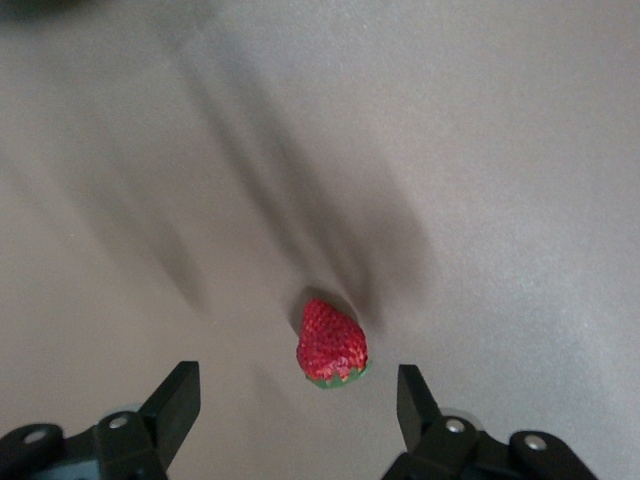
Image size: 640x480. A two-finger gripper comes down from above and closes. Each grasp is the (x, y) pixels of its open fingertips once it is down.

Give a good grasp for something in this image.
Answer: [[278, 321], [394, 352]]

